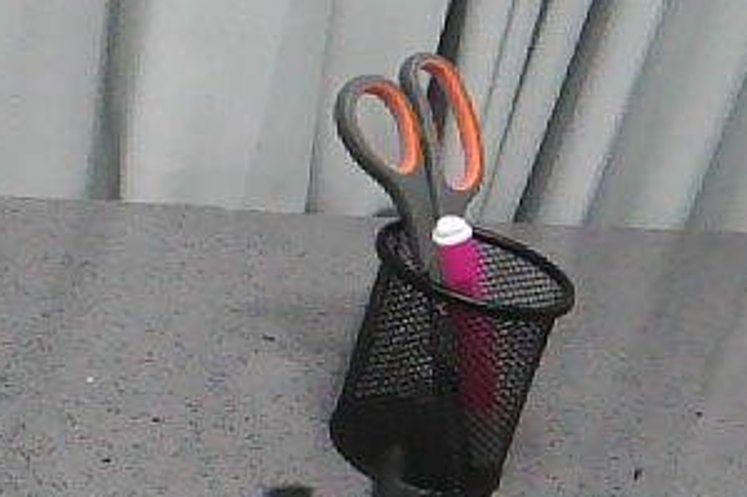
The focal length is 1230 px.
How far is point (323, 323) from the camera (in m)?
0.654
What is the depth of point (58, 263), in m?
0.636
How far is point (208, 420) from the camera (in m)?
0.538
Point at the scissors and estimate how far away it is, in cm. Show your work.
Pixel: (413, 181)
Edge pixels: (379, 182), (478, 133)
Size in the image = √((478 - 379)² + (182 - 133)²) = 110 px
Actual size ≈ 5.0 cm
Distance from the camera = focal length · actual size / size in the image = 1230 · 5.0 / 110 = 55.9 cm
